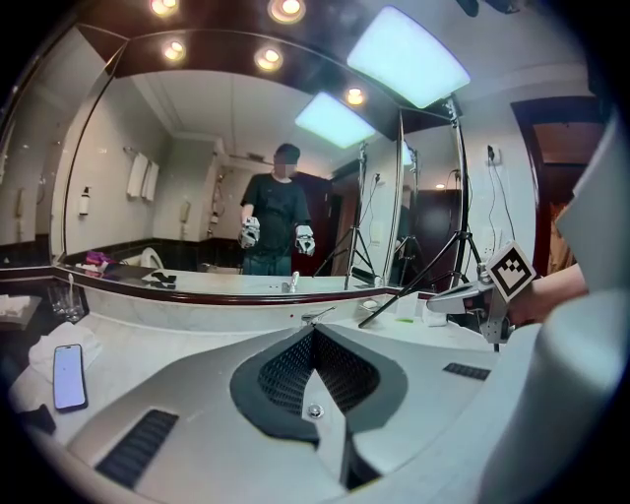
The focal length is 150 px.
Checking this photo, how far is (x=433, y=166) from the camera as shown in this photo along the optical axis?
2.439ft

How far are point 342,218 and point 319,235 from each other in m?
0.445

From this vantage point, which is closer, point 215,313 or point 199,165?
point 215,313

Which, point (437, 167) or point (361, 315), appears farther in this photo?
point (437, 167)

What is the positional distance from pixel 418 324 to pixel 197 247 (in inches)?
79.41

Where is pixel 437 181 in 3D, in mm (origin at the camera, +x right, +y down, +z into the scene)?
(803, -441, 739)

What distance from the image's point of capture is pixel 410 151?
81.5 centimetres

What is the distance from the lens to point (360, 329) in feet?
1.705

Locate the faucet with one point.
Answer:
(317,315)

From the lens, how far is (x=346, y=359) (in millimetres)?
70

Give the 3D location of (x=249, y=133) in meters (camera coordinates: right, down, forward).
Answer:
(-0.723, -1.352, 1.386)

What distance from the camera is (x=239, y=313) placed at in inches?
15.59

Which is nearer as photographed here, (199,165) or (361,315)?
(361,315)

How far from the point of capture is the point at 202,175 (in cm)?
133.0

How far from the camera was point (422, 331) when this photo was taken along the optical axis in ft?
1.622

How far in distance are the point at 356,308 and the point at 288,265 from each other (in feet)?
2.375

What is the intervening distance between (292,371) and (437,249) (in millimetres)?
1047

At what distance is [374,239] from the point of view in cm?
107.6
